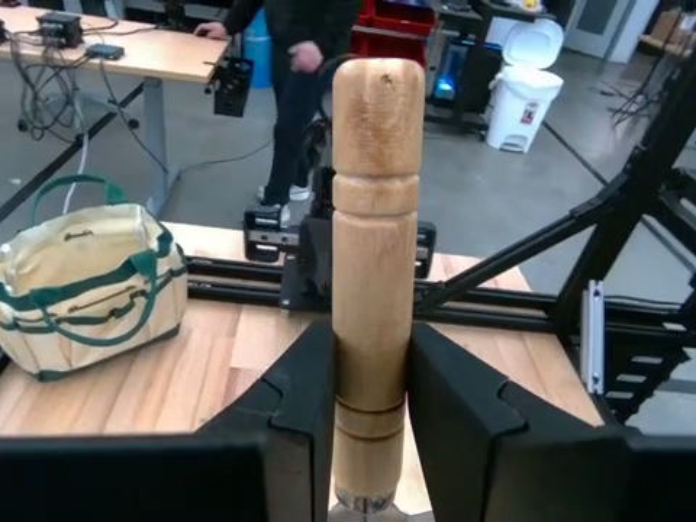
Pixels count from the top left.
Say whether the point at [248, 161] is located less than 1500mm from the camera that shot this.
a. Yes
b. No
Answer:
b
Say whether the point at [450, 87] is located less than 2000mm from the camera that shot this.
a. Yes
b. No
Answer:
b
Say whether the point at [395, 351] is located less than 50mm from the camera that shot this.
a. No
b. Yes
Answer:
a
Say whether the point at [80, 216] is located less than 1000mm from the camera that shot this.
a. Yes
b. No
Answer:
a
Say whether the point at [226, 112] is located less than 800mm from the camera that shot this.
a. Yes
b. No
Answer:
b
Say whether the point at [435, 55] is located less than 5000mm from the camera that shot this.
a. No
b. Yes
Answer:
b
